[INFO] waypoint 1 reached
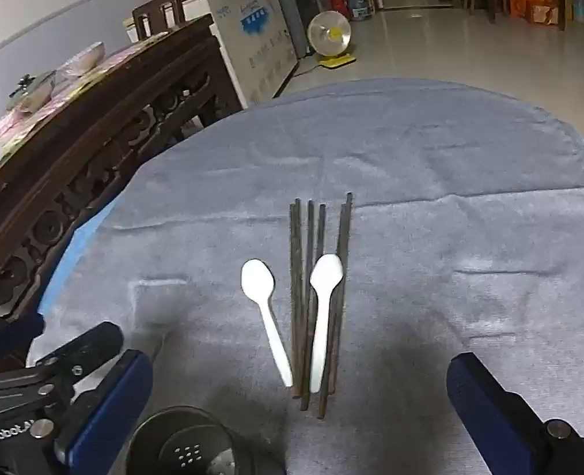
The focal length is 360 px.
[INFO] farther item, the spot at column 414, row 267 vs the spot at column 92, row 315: spot at column 92, row 315
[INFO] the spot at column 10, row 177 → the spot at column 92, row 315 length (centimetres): 29.7
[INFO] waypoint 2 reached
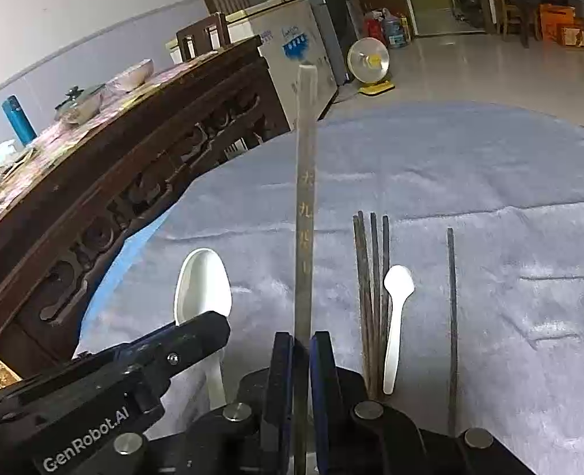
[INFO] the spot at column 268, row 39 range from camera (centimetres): 167.9
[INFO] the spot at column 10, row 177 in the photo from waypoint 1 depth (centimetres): 45.4
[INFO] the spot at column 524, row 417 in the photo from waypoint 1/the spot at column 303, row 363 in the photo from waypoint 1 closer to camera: spot at column 524, row 417 in the photo from waypoint 1
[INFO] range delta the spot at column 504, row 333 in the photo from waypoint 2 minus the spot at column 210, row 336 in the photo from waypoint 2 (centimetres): 9.9
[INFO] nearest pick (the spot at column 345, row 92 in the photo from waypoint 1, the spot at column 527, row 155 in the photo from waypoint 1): spot at column 527, row 155 in the photo from waypoint 1
